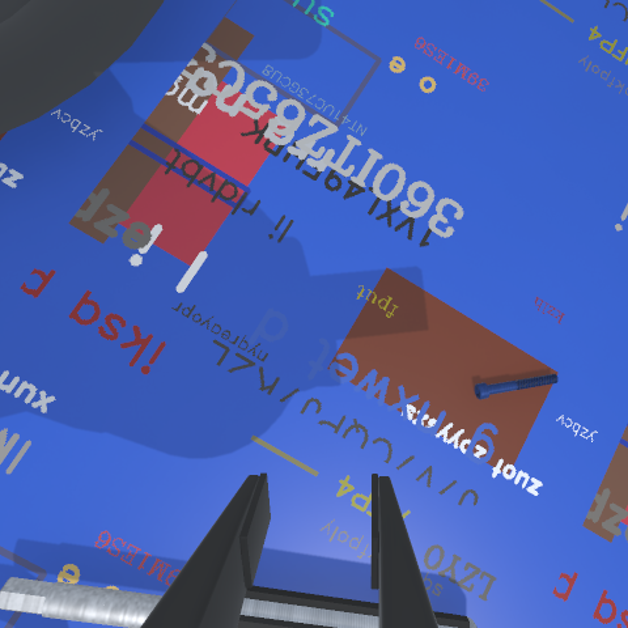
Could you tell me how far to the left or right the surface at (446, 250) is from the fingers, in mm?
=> right 33 mm
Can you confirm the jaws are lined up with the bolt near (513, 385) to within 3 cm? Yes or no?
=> no
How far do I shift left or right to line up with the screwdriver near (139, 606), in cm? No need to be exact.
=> left 4 cm
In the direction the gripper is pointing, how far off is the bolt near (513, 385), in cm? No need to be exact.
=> 5 cm
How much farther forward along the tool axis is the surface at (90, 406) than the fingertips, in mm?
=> 31 mm
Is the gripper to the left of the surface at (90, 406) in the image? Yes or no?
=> no
